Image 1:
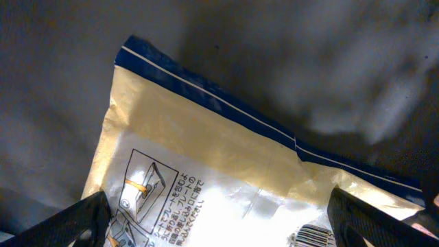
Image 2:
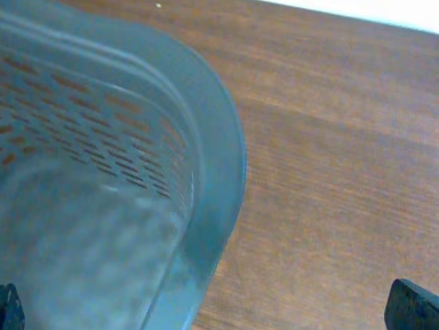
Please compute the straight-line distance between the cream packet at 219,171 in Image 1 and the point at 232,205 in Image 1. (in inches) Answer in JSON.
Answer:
{"result_in": 0.6}
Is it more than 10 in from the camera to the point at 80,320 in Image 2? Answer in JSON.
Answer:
{"result": true}
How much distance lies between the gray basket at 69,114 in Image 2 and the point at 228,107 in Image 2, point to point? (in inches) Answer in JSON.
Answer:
{"result_in": 6.2}
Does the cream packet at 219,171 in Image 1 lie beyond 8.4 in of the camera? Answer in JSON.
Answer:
{"result": false}
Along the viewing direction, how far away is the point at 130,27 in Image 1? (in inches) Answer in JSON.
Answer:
{"result_in": 3.3}
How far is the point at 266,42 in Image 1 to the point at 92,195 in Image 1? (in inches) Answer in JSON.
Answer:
{"result_in": 3.6}
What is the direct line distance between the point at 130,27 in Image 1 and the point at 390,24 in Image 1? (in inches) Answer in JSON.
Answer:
{"result_in": 3.9}
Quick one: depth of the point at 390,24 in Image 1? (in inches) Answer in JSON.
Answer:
{"result_in": 3.3}
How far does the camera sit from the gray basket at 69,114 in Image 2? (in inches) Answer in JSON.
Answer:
{"result_in": 10.2}
